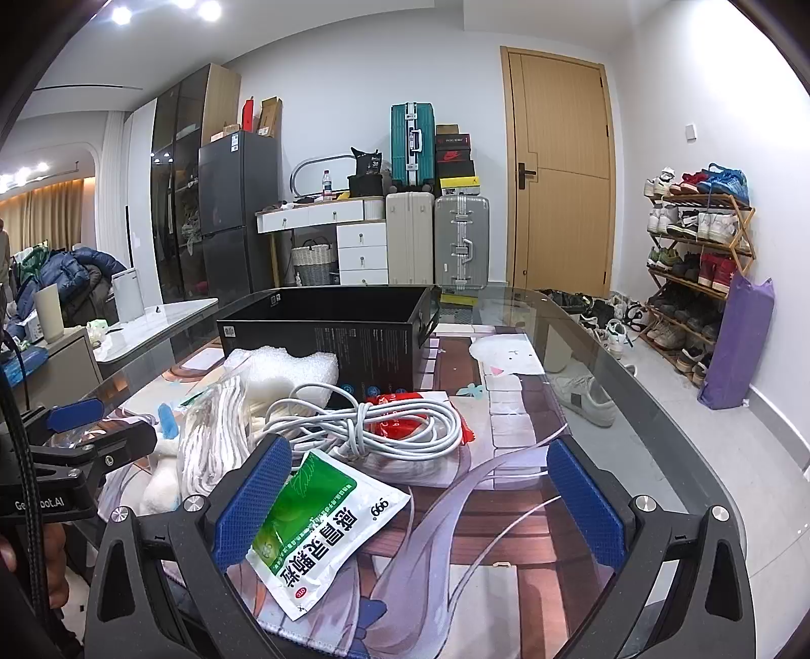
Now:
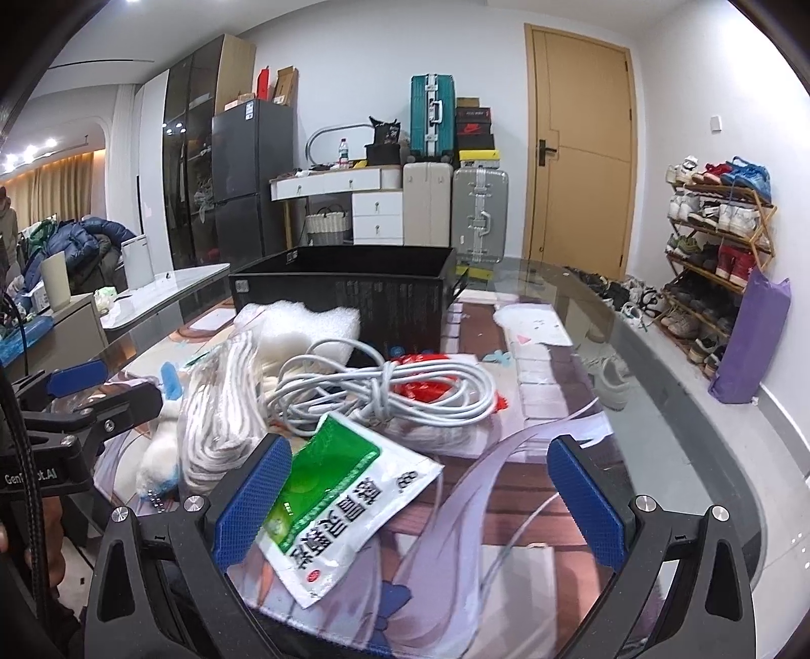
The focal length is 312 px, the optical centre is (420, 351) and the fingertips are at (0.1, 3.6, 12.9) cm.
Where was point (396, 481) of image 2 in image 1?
[370, 509]
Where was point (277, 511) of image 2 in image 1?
[268, 537]
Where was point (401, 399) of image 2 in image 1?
[374, 437]
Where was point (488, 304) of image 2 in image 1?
[464, 337]
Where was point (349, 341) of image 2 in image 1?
[327, 386]
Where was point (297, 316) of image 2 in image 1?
[280, 361]
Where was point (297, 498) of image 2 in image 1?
[285, 525]
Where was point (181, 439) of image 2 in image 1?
[181, 475]
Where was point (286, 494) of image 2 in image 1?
[274, 521]
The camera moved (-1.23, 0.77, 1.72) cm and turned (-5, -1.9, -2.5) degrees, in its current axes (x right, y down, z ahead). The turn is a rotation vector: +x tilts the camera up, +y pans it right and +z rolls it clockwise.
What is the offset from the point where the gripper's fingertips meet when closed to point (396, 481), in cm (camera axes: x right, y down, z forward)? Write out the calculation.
Match in image 1: (370, 509)
Lens distortion: too large to triangulate
Depth ≈ 12.3 cm
Right of the camera ≈ -1.0 cm
Down from the camera ≈ 5.4 cm
From the fingertips = (right, down, depth) - fingertips = (-1.0, 5.4, 12.3) - (0.1, 3.6, 12.9) = (-1.1, 1.8, -0.6) cm
Between the fingers? maybe
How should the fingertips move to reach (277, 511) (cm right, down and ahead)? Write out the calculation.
Match in image 1: (268, 537)
Lens distortion: too large to triangulate
Depth ≈ 11.1 cm
Right of the camera ≈ -6.1 cm
Down from the camera ≈ 6.9 cm
From the fingertips = (right, down, depth) - fingertips = (-6.1, 6.9, 11.1) - (0.1, 3.6, 12.9) = (-6.2, 3.3, -1.8) cm
Between the fingers? no
